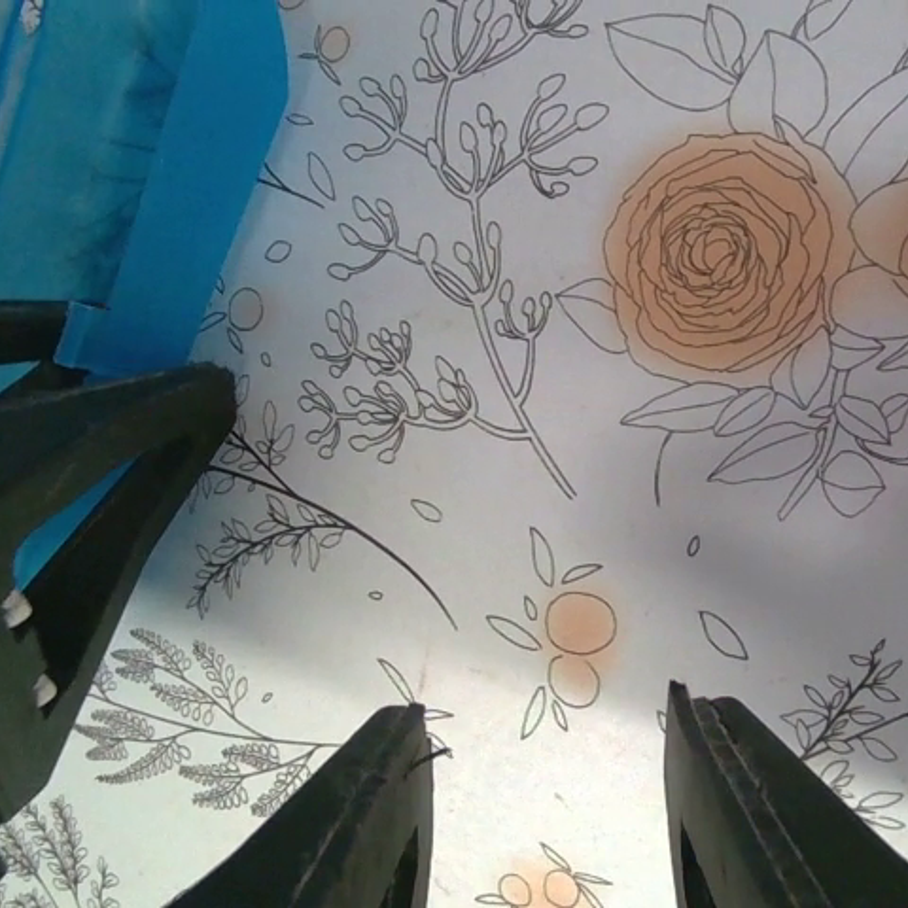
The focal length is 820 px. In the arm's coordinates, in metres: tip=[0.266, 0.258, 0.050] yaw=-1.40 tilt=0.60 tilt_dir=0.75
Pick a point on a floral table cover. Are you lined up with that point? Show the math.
Floral table cover: pixel (748, 311)
Spot straight below the gripper: (657, 679)
Error right in the image ~ 0.016 m
Error up in the image ~ 0.059 m
Image right, in the arm's axes = (cos(yaw), sin(yaw)) = (cos(-1.40), sin(-1.40)) = (0.170, -0.985)
Image up, in the arm's axes = (-sin(yaw), cos(yaw)) = (0.985, 0.170)
Move = error right * image right + error up * image up = 0.016 * (0.170, -0.985) + 0.059 * (0.985, 0.170) = (0.061, -0.006) m
Goal = tip + move = (0.266, 0.258) + (0.061, -0.006) = (0.327, 0.252) m
Distance to move = sqrt(0.061**2 + (-0.006)**2) = 0.061 m
Lined up (within 0.02 m)? 0.061 >= 0.02, so no
